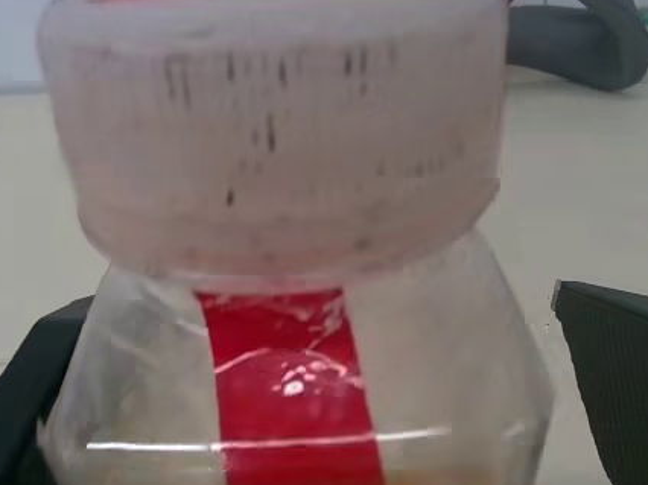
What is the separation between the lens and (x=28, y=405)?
0.063m

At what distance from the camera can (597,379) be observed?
0.087 meters

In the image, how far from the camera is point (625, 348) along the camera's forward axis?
0.080 metres

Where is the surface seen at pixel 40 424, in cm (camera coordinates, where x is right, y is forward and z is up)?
(-3.0, 6.2, -1.9)

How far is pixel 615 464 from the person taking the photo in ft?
0.268

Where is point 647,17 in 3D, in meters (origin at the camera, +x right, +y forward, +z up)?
(0.265, 0.499, 0.185)

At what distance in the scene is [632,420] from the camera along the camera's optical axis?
7.8 centimetres

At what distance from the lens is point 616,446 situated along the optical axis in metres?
0.081

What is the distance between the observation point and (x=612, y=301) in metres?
0.083

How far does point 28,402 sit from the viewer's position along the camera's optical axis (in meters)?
0.063

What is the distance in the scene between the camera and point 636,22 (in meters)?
0.439
